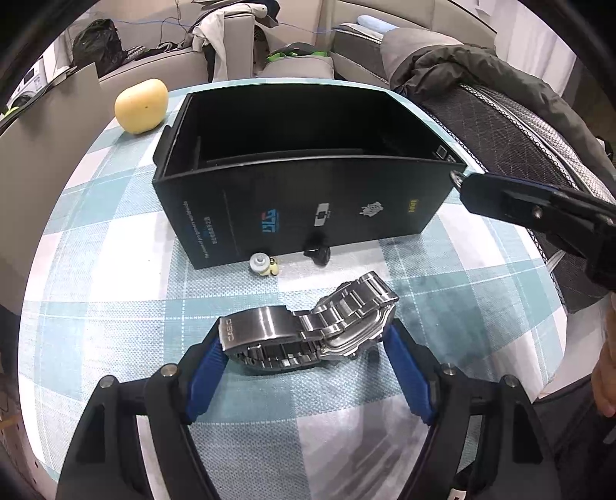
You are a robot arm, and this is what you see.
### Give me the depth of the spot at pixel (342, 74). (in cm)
111.2cm

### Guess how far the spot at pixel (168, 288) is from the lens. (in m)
0.129m

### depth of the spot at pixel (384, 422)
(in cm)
10.4cm

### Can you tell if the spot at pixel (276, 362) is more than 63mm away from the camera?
Yes

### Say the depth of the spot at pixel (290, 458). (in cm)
9.0cm

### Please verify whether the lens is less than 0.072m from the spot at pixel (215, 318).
No

